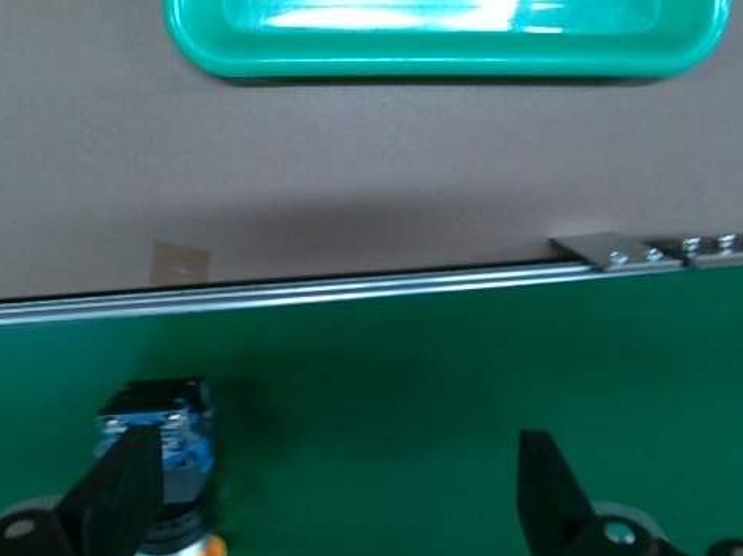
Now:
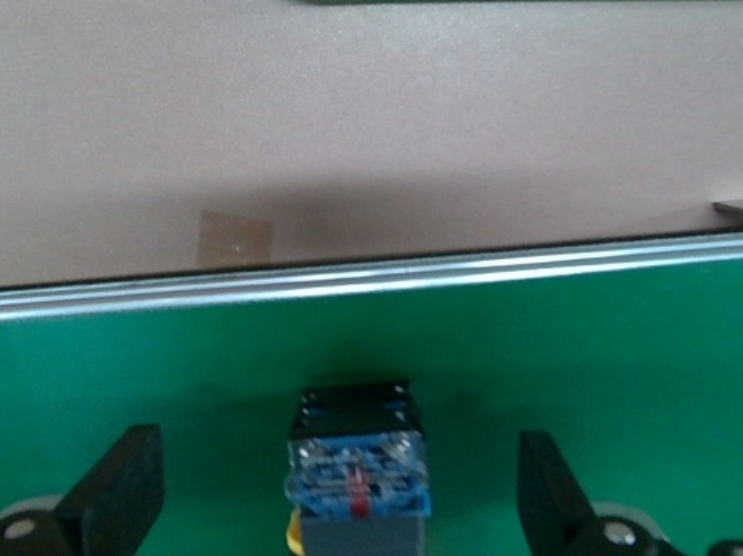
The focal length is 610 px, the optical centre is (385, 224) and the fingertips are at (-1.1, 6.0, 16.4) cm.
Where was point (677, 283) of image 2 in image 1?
[500, 301]
